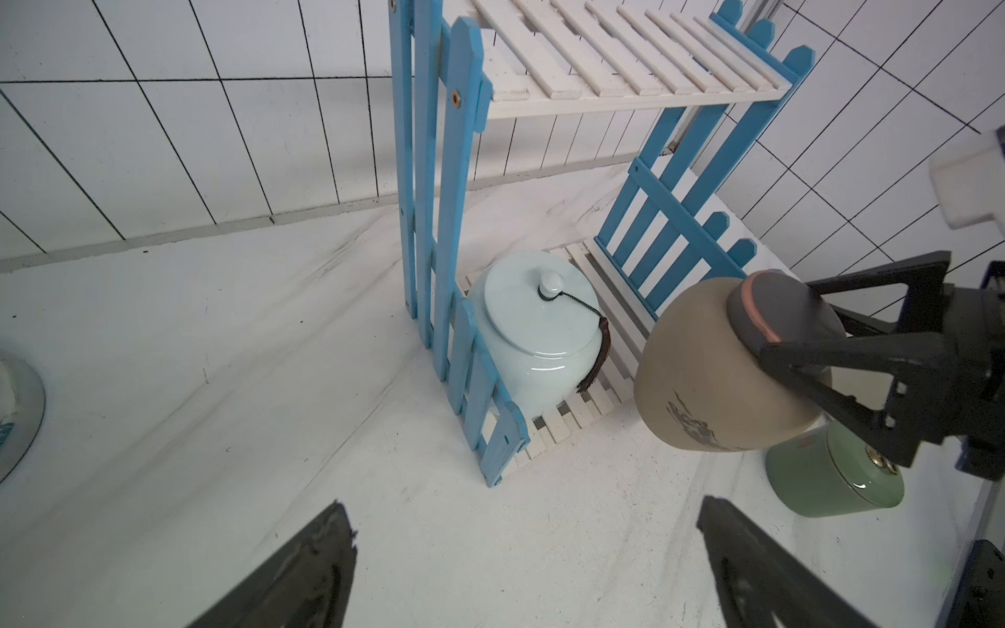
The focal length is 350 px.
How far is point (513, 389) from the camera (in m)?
0.276
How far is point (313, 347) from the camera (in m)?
0.346
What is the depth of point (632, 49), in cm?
22.3
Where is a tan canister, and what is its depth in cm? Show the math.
Position in the image: (723, 391)
Opposite edges: (710, 451), (767, 270)
Apparent size = sqrt((767 - 710)**2 + (451 - 270)**2) = 190 px
Real size ~ 12.9 cm
Distance from the camera = focal length * real size / apparent size = 350 * 12.9 / 190 = 23.8 cm
